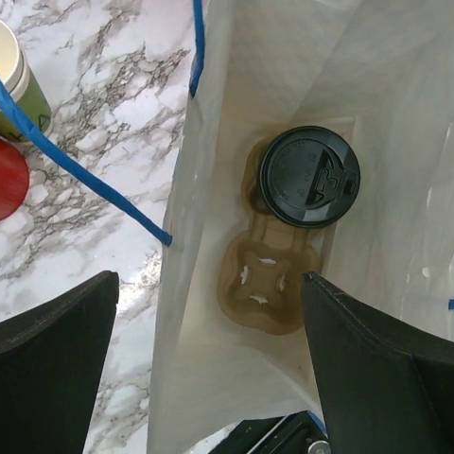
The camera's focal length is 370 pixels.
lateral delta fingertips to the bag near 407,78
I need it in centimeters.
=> 14.4 cm to the right.
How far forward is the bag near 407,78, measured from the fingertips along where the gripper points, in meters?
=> About 0.184 m.
